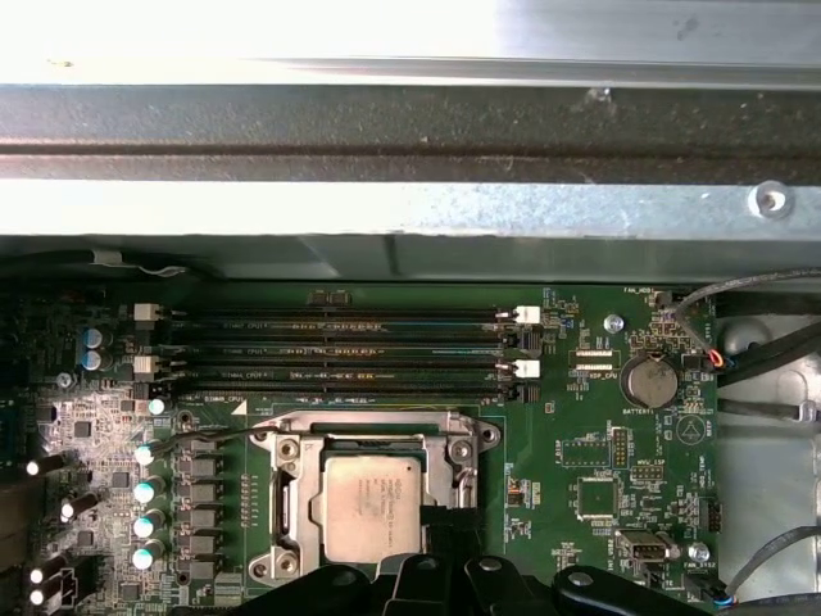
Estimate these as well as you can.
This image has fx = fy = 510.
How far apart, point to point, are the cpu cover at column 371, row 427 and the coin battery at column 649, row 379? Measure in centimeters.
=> 11.5
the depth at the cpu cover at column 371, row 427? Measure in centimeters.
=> 20.8
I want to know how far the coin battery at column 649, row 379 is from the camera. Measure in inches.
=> 8.0
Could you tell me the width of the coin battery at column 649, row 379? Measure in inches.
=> 0.9
